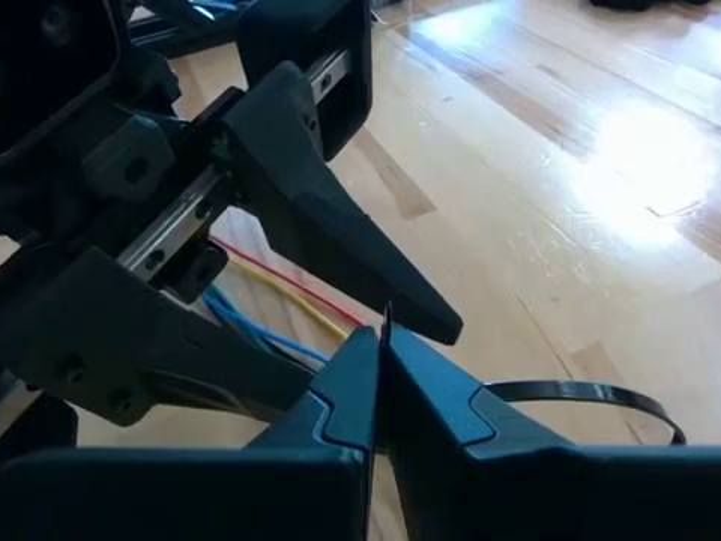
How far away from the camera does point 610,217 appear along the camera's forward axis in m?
0.247

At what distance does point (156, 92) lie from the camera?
0.409 ft

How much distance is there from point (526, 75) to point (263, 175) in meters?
0.297

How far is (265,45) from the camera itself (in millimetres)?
153

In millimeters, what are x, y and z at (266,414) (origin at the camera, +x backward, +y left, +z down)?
(-117, 23, 35)

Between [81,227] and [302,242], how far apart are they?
54mm

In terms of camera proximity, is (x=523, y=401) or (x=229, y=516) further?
(x=523, y=401)

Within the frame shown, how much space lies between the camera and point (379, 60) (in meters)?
0.378

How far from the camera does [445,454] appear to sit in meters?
0.063

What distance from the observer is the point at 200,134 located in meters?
0.124

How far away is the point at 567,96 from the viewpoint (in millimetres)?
325

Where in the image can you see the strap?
(586, 394)

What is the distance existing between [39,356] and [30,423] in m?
0.028

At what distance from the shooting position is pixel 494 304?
0.217 m

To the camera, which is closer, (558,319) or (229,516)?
(229,516)

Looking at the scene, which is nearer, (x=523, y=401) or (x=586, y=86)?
(x=523, y=401)

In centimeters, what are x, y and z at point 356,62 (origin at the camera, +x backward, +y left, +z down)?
(-15.6, 0.1, -6.7)

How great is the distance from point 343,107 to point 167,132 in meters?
0.062
